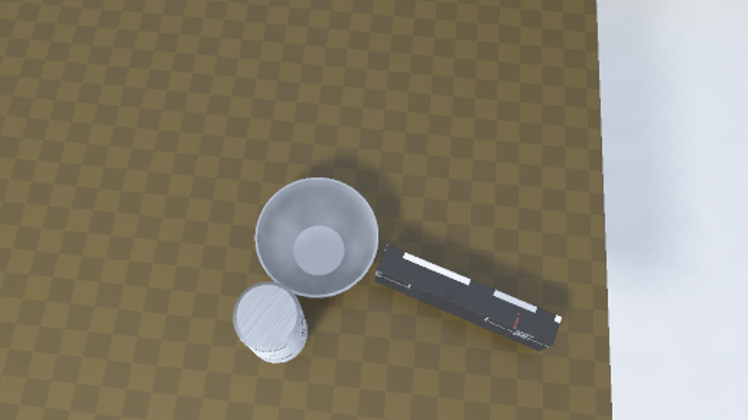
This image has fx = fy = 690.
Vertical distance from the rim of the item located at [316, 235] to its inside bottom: 63 mm
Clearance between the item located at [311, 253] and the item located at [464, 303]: 7 mm
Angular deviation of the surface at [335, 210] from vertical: 37°
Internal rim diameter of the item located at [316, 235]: 129 mm
